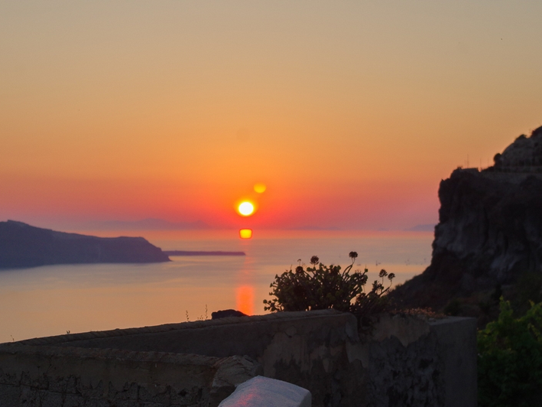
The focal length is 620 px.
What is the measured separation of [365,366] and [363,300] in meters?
0.95

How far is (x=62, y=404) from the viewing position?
5049mm

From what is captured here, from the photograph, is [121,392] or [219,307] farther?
[219,307]

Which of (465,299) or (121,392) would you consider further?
(465,299)

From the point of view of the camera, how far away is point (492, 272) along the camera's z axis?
5428cm

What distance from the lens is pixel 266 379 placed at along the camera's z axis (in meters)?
2.72

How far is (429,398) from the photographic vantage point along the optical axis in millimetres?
9257

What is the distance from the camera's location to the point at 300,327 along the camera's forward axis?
292 inches

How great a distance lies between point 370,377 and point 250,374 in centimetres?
460

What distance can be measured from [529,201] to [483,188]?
4.95 meters

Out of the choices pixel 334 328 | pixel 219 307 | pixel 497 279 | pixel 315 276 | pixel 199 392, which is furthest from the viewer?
pixel 497 279

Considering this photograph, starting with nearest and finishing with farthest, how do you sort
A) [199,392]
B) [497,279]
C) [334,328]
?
[199,392] → [334,328] → [497,279]

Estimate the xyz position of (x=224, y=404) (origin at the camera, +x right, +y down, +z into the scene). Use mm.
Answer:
(-169, 727, 2225)

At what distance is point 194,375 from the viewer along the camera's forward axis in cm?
452

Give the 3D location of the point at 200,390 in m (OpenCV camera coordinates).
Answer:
(-0.51, 1.37, 4.49)

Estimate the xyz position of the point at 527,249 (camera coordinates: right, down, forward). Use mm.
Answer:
(21816, 3932, 52770)

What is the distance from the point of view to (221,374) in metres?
4.20

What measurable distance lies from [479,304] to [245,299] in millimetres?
21620

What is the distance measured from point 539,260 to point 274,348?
161 ft

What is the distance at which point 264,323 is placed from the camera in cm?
716

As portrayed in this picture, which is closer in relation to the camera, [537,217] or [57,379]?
[57,379]

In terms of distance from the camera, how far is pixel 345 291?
28.9 feet

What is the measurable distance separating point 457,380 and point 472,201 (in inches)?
1962
